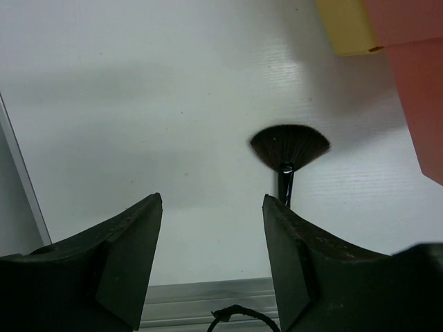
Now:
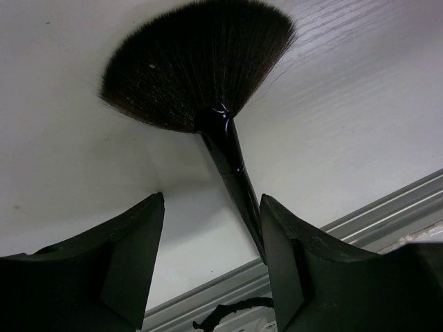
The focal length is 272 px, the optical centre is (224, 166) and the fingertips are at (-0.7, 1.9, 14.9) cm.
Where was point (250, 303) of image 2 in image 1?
[257, 312]
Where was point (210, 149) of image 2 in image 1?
[279, 181]
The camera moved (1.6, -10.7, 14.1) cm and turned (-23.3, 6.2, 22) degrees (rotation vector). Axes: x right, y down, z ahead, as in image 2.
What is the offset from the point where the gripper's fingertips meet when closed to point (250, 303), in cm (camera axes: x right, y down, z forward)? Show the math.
Match in image 1: (257, 312)
Lens distortion: small
Corrected for the turn = (257, 312) rotated by (23.3, -6.2, -22) degrees = (252, 176)
Parallax in y = 176 - 303 = -127 px
Pixels from centre = 176 - 166 = 10 px
Depth = (focal length × move down - pixels from centre × move ahead) / parallax = (272 × (-10.7) - 10 × 14.1) / (-127) = (-2910.4 - 141) / (-127) = -3051.4 / (-127) = 24.0 cm
Right of the camera ≈ 2.4 cm
Down from the camera ≈ 12.2 cm
Offset = (right, down, depth) - fingertips = (2.4, 12.2, 24.0) - (-0.7, 1.9, 14.9) = (3.1, 10.3, 9.1) cm
Between the fingers? no
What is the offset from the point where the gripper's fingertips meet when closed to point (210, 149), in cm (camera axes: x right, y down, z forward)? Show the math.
Match in image 1: (279, 181)
Lens distortion: small
Corrected for the turn = (279, 181) rotated by (23.3, -6.2, -22) degrees = (232, 52)
Parallax in y = 52 - 149 = -97 px
Pixels from centre = 52 - 166 = -114 px
Depth = (focal length × move down - pixels from centre × move ahead) / parallax = (272 × (-10.7) - (-114) × 14.1) / (-97) = (-2910.4 - (-1607.4)) / (-97) = -1303 / (-97) = 13.4 cm
Right of the camera = (x - centre x) × depth / focal length = (210 - 224) × 13.4 / 272 = -0.7 cm
Down from the camera = (y - centre y) × depth / focal length = (149 - 166) × 13.4 / 272 = -0.8 cm
Offset = (right, down, depth) - fingertips = (-0.7, -0.8, 13.4) - (-0.7, 1.9, 14.9) = (0.0, -2.7, -1.5) cm
Between the fingers? no
